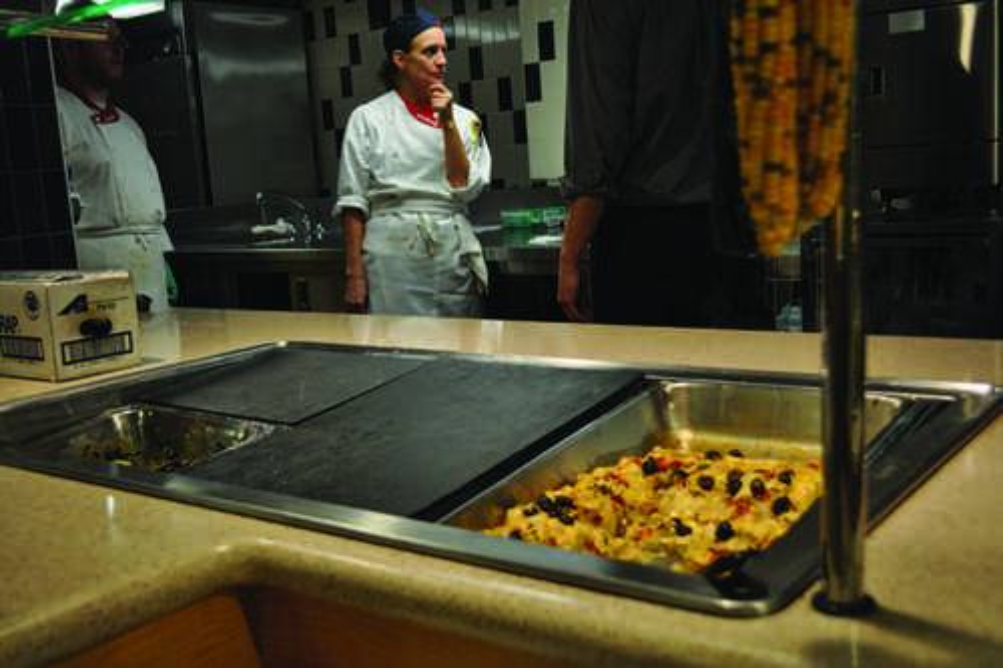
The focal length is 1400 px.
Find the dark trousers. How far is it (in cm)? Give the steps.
Pixel: (673, 273)
Endpoints: (592, 247), (765, 301)
Size in pixels = sqrt((765 - 592)^2 + (301 - 247)^2) = 181 px
True size ≈ 41.0 cm
Distance from the camera = focal length * true size / size in pixels = 1400 * 41.0 / 181 = 317.1 cm
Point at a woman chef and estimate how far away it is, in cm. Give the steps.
Pixel: (414, 187)
Endpoints: (414, 15), (414, 311)
Size in pixels = 311 - 15 = 296 px
True size ≈ 89.0 cm
Distance from the camera = focal length * true size / size in pixels = 1400 * 89.0 / 296 = 420.9 cm
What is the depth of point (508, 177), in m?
5.308
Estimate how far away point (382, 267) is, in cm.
426.6
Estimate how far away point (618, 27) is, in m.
3.040
